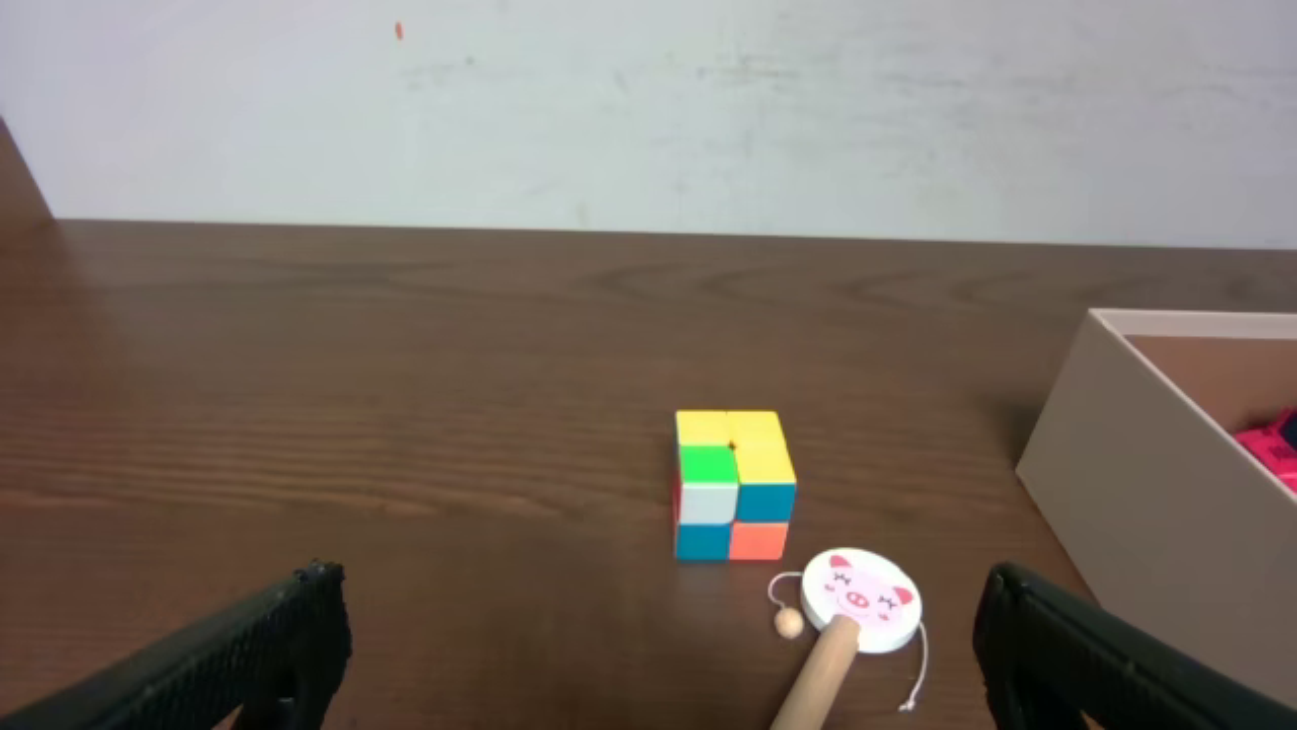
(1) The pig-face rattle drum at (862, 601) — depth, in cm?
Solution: 27.7
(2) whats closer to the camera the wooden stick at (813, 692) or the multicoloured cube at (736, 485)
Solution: wooden stick
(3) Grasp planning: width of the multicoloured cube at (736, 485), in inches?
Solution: 2.0
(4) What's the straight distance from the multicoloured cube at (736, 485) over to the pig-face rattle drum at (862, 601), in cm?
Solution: 7.2
